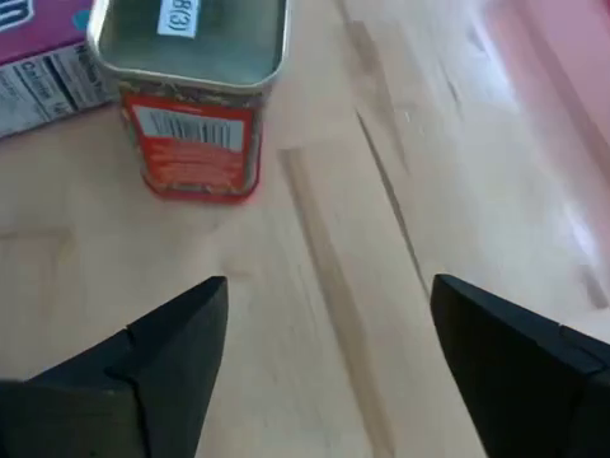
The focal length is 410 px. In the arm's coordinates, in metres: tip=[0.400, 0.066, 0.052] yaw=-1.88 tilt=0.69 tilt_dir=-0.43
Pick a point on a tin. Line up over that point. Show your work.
Tin: at (195, 94)
Spot straight below the gripper: (312, 322)
Error right in the picture ≈ -0.040 m
Error up in the picture ≈ 0.049 m
Picture right, in the arm's axes = (cos(yaw), sin(yaw)) = (cos(-1.88), sin(-1.88)) = (-0.304, -0.953)
Picture up, in the arm's axes = (-sin(yaw), cos(yaw)) = (0.953, -0.304)
Move = error right × picture right + error up × picture up = -0.040 × (-0.304, -0.953) + 0.049 × (0.953, -0.304) = (0.059, 0.023) m
New position = tip + move = (0.400, 0.066) + (0.059, 0.023) = (0.459, 0.089) m
Length of the move = √(0.059² + 0.023²) = 0.063 m
Lined up before moving (within 0.02 m)? 0.063 ≥ 0.02, so no
